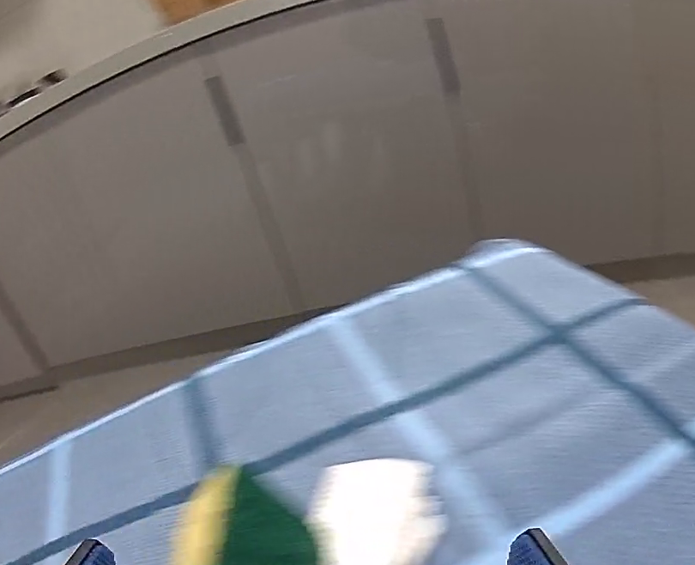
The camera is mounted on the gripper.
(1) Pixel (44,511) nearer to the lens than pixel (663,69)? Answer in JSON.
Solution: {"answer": true}
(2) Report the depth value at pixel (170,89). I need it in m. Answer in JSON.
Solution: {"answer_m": 0.988}
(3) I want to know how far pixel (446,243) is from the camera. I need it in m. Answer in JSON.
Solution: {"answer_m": 1.124}
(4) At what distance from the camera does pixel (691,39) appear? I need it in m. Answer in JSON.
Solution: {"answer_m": 0.835}
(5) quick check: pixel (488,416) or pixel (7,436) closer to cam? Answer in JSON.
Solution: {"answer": "pixel (488,416)"}
